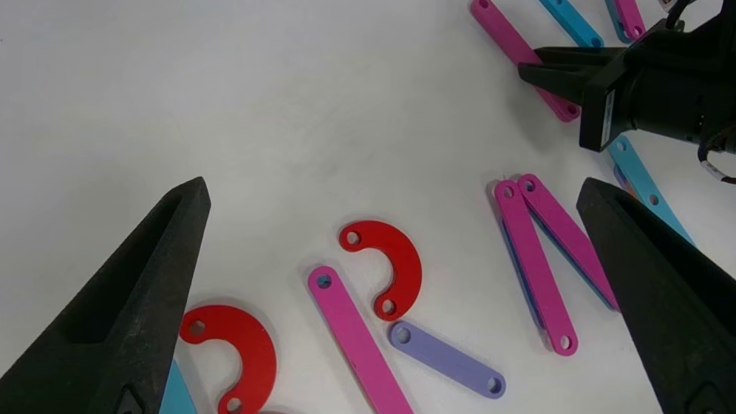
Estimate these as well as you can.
> What's the distance to point (167, 334) from the camera position?
about 0.092 m
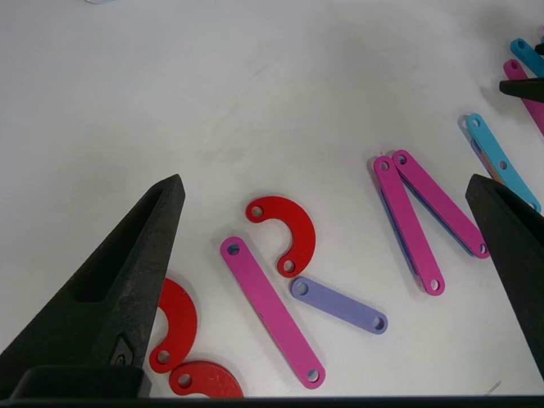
> What's the distance to point (292, 164) from the camera position?
about 0.314 m
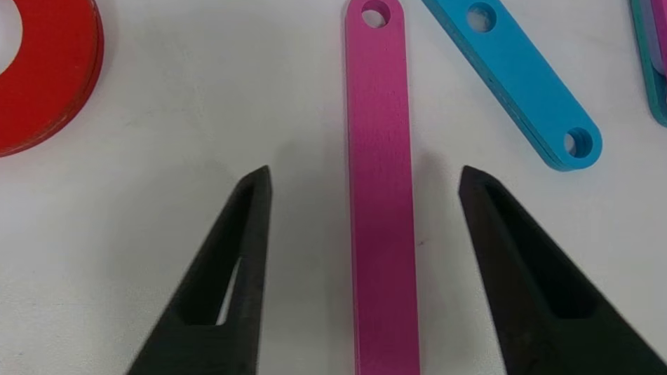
> What's the distance to point (604, 256) from the camera position?
about 0.147 m
